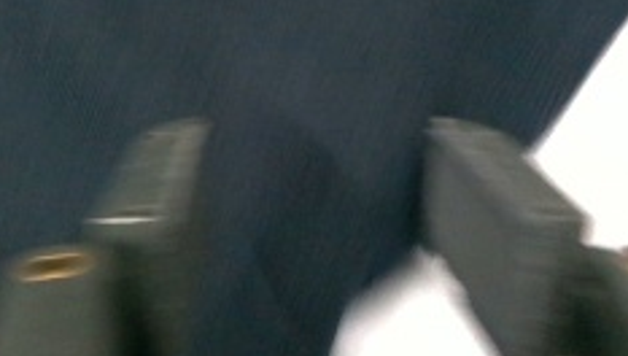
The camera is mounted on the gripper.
Camera distance of point (144, 1)? Answer in a sentence.
From the viewpoint of this photo, point (144, 1) is 17.0 cm away.

Less than 5 cm between the lens and point (548, 308)? (Y/N)
N

Could you estimate how far point (281, 84) is from the camera? Answer in a sentence.
The estimated depth of point (281, 84) from the camera is 16.2 cm.

What's the range from the camera to point (532, 241)? Answer in a sentence.
In camera coordinates, point (532, 241) has a depth of 7.4 cm.

What's the camera's distance to point (270, 211)? Answer in a sentence.
Point (270, 211) is at a depth of 15.8 cm.

